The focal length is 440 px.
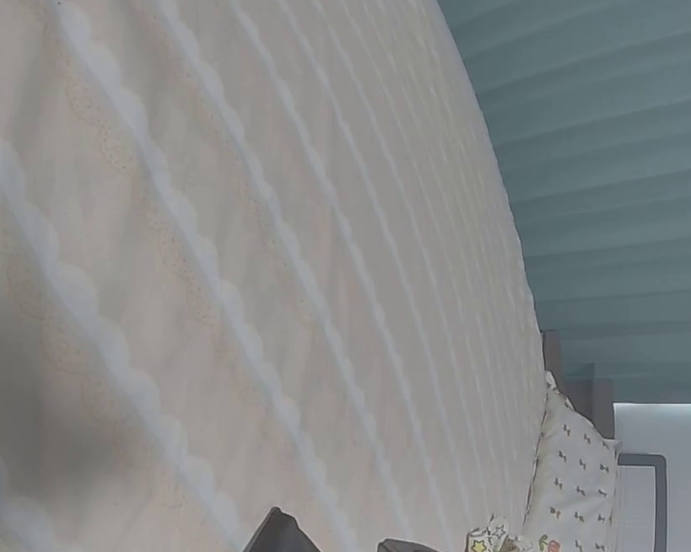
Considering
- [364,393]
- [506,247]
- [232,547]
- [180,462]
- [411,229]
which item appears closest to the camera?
[180,462]

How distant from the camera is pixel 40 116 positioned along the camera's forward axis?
0.149m

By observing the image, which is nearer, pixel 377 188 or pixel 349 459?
pixel 349 459

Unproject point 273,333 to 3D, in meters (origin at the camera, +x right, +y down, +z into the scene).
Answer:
(-0.042, 0.035, 0.265)

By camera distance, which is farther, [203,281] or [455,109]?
[455,109]

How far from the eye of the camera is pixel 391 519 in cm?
39.0

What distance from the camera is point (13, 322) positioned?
0.416ft

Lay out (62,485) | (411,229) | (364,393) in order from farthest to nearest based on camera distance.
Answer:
(411,229)
(364,393)
(62,485)

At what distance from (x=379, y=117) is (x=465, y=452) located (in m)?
0.453

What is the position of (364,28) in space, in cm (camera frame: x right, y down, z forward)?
(4.0, -29.7, 52.1)

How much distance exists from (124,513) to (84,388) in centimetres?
6.0

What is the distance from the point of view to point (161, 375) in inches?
7.31

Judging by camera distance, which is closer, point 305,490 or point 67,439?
point 67,439

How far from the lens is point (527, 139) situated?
1.484 meters

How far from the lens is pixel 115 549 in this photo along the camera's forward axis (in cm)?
14.7

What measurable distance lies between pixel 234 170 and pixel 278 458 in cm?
17.6

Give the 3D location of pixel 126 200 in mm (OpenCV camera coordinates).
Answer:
(-97, -38, 183)

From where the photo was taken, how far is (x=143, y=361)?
178mm

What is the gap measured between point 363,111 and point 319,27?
0.091 meters

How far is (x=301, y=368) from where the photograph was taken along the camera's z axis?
28.5 centimetres

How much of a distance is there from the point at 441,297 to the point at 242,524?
40.9cm

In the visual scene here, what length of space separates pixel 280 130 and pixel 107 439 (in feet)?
0.777

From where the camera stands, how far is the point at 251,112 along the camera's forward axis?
11.07 inches
